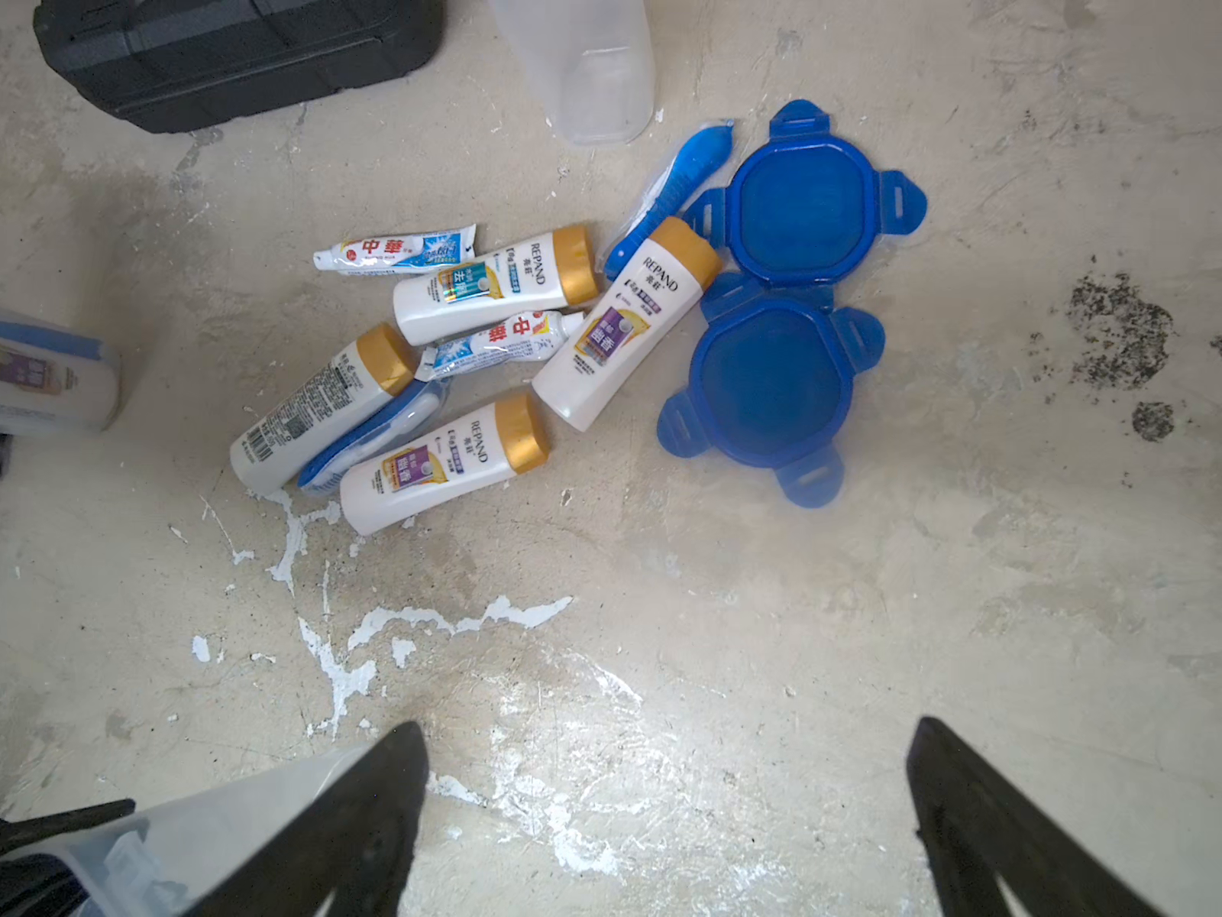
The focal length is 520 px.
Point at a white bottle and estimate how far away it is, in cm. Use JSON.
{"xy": [674, 265], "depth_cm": 27.7}
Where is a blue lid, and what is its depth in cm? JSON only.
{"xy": [806, 205], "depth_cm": 28.7}
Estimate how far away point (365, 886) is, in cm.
8.0
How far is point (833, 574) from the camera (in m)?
0.27
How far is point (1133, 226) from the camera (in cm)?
26.4
